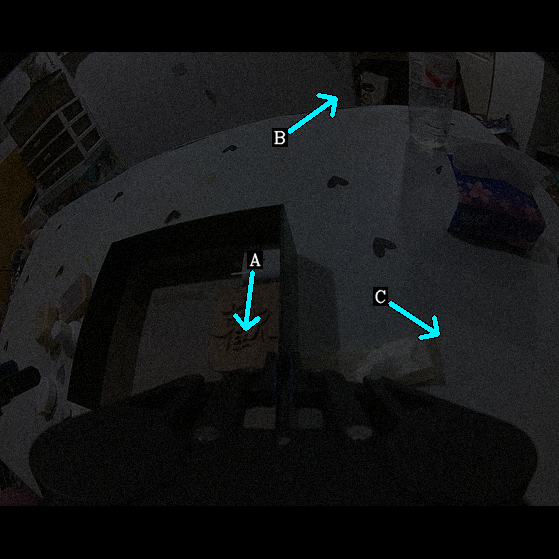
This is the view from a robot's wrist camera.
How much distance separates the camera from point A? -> Approximately 0.208 metres
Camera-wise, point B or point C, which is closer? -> Point C
